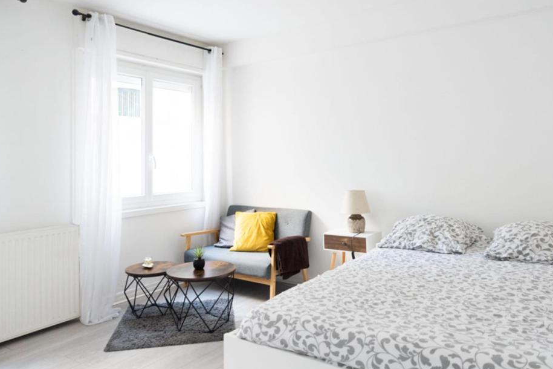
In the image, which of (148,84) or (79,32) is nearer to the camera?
(79,32)

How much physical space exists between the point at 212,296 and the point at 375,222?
67.7 inches

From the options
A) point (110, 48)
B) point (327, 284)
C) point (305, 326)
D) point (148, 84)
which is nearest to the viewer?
point (305, 326)

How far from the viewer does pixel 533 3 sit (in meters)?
3.00

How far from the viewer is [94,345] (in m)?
3.00

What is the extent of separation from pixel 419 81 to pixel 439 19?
51 cm

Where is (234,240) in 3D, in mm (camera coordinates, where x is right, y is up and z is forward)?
(-425, -572, 4229)

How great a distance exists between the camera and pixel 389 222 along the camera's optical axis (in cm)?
378

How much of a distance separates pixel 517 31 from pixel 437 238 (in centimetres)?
169

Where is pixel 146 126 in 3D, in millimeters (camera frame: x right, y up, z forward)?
(-1314, 590, 4206)

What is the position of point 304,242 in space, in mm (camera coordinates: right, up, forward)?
(275, -562, 3981)

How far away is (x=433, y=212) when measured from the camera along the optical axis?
11.6ft

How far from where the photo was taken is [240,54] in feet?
15.2

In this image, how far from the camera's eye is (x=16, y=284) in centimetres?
301

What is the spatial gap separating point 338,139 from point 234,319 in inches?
76.2

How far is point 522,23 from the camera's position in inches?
123

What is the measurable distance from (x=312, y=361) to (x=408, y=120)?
8.42 ft

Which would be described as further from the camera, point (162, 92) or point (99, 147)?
point (162, 92)

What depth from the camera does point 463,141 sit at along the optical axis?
3.39 m

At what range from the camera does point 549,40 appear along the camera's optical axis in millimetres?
3026

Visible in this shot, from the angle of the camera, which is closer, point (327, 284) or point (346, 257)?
point (327, 284)

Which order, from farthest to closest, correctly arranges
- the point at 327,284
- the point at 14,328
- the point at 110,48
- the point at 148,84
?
the point at 148,84 → the point at 110,48 → the point at 14,328 → the point at 327,284

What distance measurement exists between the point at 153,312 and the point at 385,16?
3.31 m
